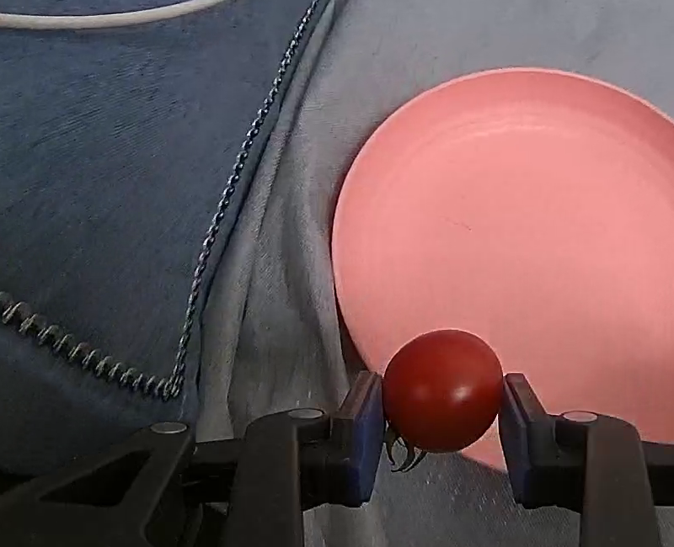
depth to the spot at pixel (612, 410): 24.7 cm.
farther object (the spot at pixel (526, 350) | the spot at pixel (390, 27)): The spot at pixel (390, 27).
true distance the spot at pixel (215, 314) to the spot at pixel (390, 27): 17.5 cm.
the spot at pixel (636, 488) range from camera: 7.4 cm.
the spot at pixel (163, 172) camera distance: 20.0 cm.
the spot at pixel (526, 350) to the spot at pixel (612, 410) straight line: 4.6 cm.
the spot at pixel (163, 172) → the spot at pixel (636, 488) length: 17.1 cm.
